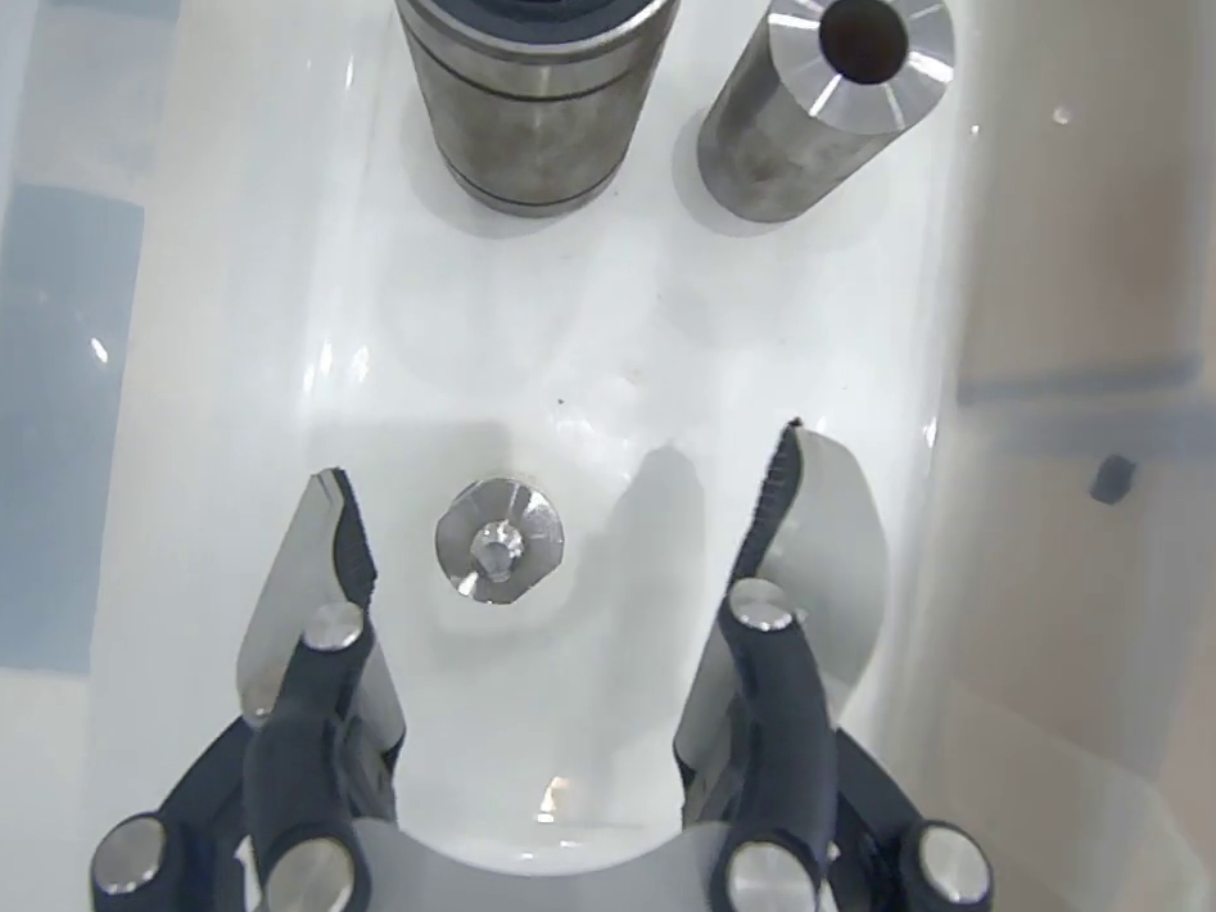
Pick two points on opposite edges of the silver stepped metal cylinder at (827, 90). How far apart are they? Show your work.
True span ≈ 3.6 cm
Edge pixels: (747, 45), (902, 133)
Apparent span = √((902 - 747)² + (133 - 45)²) = 178 px
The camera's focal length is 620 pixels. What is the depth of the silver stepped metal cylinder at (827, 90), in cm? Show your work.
Depth = focal length · true span / apparent span = 620 · 3.6 / 178 = 12.5 cm
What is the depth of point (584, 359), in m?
0.167
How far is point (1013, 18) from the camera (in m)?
0.157
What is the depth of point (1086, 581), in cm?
12.1
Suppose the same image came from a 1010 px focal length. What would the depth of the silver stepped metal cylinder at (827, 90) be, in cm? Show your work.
Depth = focal length · true span / apparent span = 1010 · 3.6 / 178 = 20.4 cm
